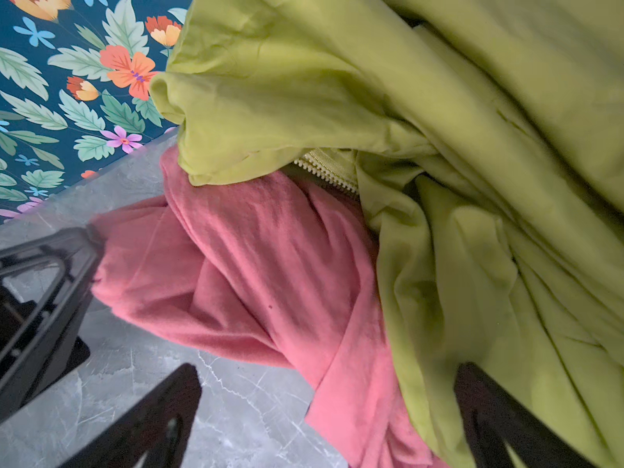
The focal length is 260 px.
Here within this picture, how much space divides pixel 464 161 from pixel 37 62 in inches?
19.79

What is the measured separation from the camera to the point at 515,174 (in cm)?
10.1

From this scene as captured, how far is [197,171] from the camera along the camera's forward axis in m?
0.130

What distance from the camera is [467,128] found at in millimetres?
103

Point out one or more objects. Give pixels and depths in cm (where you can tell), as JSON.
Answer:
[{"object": "pink cloth", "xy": [258, 263]}, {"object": "olive-green cloth", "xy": [502, 122], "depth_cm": 10.2}]

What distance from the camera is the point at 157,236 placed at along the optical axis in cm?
13.1

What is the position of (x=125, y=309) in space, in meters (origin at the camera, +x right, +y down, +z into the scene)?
(-0.082, 0.031, 0.121)

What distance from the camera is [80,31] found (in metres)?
0.318

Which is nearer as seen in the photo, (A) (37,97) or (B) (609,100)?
(B) (609,100)

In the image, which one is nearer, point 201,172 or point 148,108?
point 201,172

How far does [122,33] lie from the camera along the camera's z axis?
0.323 metres

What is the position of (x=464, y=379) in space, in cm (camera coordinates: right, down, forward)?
(5.0, 4.4, 8.4)

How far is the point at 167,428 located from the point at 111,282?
2.57 inches

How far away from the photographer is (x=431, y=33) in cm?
11.5

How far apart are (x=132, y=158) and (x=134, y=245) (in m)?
0.419

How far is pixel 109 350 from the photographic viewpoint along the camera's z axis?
1.192ft

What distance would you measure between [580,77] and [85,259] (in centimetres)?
21.3

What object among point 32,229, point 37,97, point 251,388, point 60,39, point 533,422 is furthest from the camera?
point 32,229
